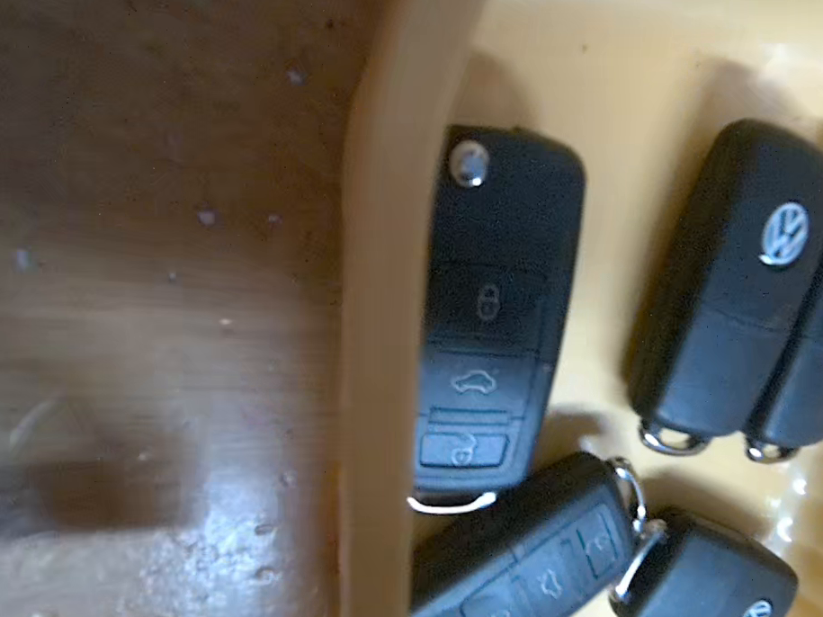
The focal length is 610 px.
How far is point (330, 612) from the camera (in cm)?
13.7
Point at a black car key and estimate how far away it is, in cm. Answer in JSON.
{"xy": [761, 207], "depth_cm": 12.6}
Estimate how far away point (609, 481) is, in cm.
13.6
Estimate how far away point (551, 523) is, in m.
0.133
